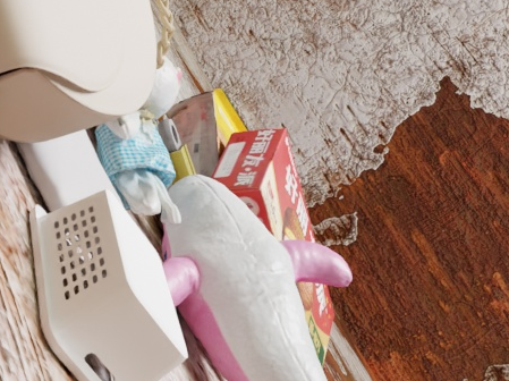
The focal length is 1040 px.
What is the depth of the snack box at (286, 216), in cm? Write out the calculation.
Endpoints: (259, 129), (320, 359)
Actual size ≈ 23.4 cm
Size in pixels = √((320 - 259)² + (359 - 129)²) = 238 px
Distance from the camera = focal length × actual size / size in pixels = 1040 × 23.4 / 238 = 102.3 cm
